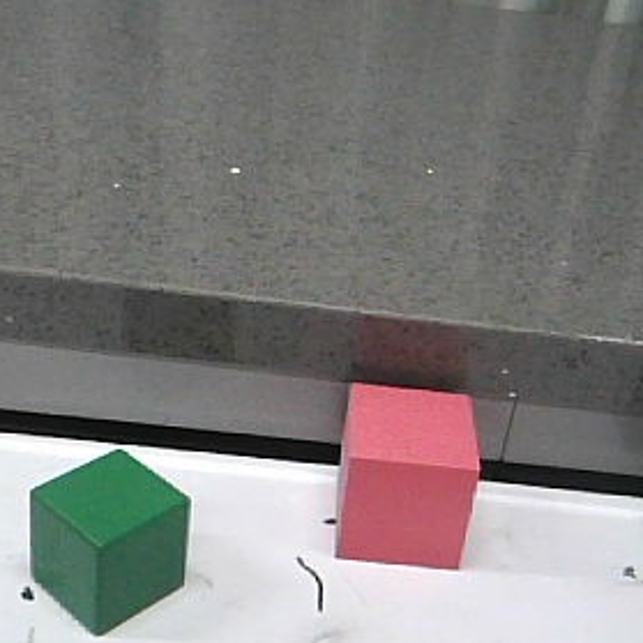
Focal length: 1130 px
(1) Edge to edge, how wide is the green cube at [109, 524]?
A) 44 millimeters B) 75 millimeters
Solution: B
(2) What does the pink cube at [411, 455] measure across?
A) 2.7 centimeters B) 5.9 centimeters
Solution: B
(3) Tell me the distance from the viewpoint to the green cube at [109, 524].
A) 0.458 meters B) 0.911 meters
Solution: A
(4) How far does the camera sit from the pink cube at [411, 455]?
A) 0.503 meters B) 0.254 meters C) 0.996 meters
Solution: A
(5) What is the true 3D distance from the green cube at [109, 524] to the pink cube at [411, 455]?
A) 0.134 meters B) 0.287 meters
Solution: A
